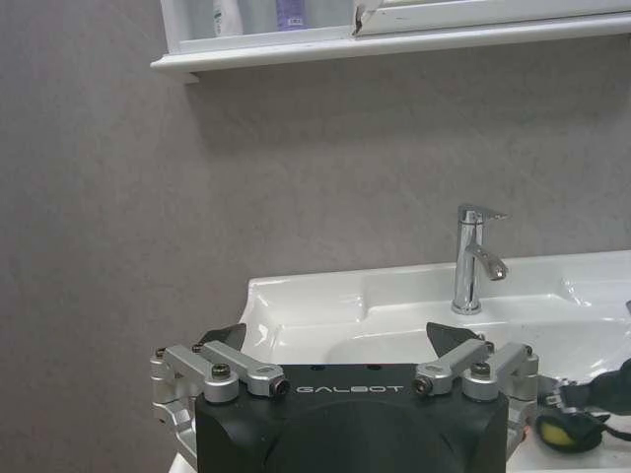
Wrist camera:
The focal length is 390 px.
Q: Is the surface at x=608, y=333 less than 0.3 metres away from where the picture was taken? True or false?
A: False.
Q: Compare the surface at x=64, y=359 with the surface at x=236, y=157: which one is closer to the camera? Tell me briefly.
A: The surface at x=236, y=157, by the look of it.
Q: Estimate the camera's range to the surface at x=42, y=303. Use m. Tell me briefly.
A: 0.775 metres.
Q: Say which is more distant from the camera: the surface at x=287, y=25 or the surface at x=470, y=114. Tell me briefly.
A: I'd go with the surface at x=470, y=114.
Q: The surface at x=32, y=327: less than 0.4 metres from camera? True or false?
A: False.
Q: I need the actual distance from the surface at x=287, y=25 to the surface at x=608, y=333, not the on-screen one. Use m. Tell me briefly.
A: Around 0.696 metres, point to point.
